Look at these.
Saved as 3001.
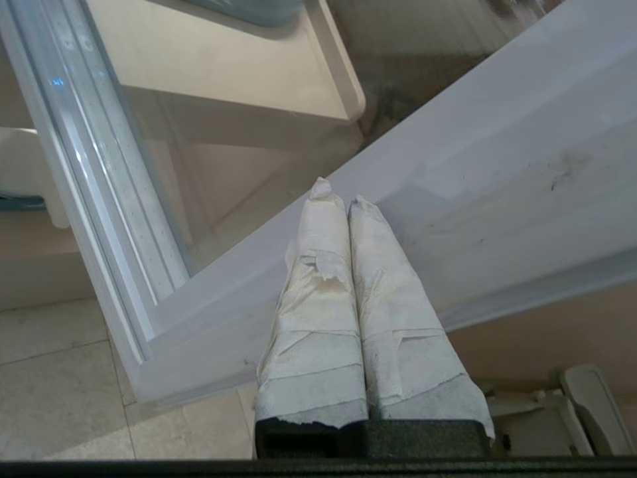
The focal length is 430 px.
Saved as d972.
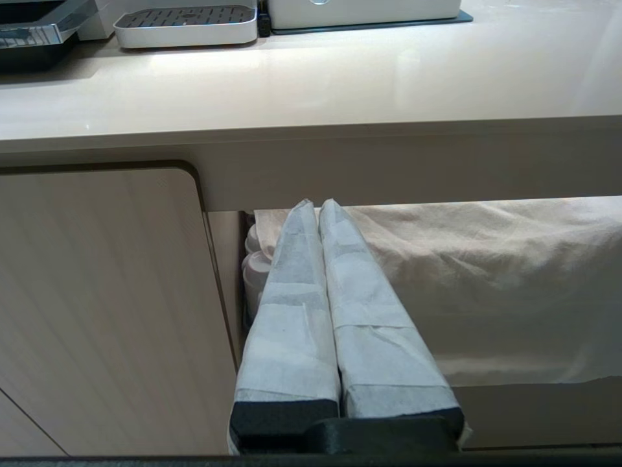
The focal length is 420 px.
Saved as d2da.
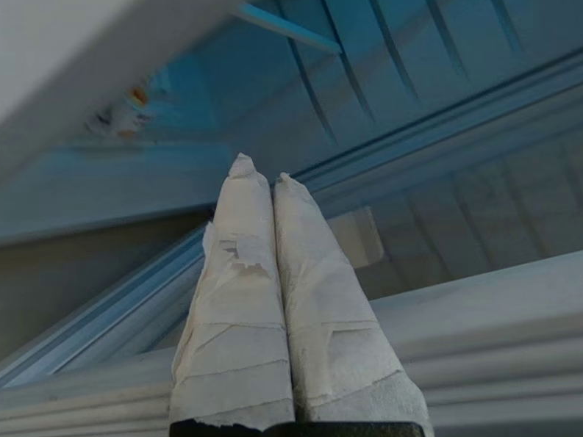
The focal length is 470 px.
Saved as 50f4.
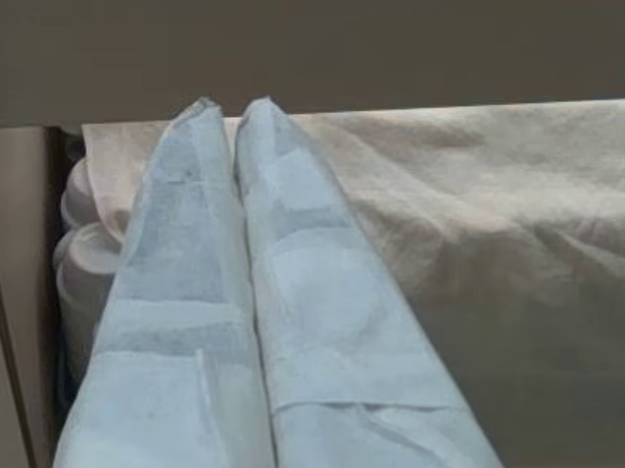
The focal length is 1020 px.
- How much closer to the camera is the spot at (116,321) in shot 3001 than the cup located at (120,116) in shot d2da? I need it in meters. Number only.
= 0.075
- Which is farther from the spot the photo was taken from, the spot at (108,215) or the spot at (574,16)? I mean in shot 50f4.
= spot at (108,215)
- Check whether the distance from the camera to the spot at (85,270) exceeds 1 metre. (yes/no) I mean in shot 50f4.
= No
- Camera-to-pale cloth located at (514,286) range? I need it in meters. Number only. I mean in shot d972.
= 0.739
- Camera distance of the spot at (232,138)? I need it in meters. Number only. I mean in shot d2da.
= 0.491
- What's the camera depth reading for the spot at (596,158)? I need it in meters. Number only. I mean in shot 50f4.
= 0.773
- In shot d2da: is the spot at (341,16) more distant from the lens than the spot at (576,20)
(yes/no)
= Yes
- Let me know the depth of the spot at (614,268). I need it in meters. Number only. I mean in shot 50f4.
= 0.756
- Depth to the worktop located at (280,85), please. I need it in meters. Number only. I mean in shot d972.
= 0.467
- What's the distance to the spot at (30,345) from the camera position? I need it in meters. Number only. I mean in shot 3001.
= 1.013
